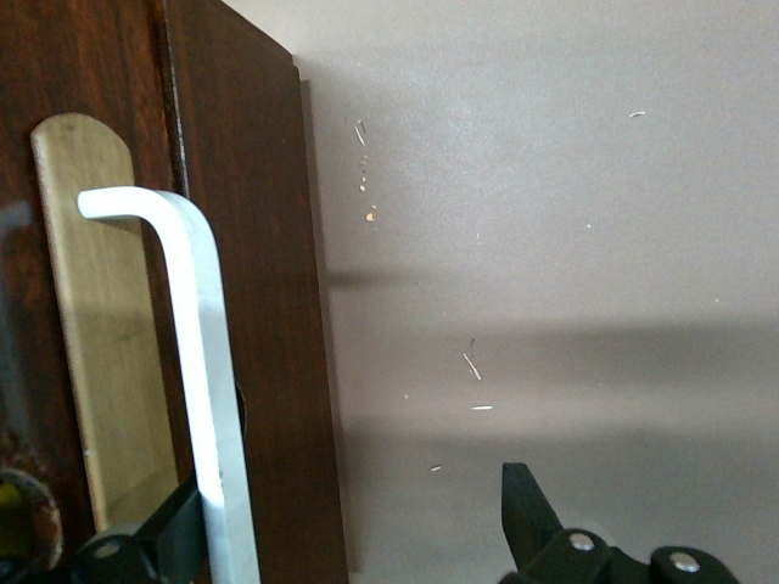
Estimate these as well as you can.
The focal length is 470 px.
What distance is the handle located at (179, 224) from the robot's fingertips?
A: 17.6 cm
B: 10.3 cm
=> B
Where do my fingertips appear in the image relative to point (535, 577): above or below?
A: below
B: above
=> B
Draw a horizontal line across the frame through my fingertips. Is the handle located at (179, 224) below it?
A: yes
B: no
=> B
